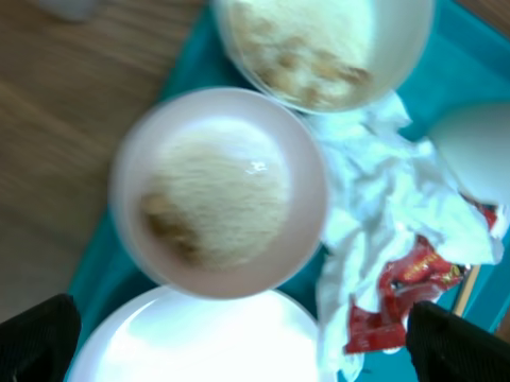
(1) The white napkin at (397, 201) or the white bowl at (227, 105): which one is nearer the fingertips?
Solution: white bowl
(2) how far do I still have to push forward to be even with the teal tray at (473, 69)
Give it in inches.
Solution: 7.6
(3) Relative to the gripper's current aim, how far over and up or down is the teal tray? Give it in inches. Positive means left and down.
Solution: -6.6, -1.7
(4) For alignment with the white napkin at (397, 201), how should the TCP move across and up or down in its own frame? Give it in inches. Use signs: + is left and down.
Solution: -3.7, 1.0
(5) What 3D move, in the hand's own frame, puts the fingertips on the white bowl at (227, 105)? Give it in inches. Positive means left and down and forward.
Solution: 0.4, -1.2, 4.9
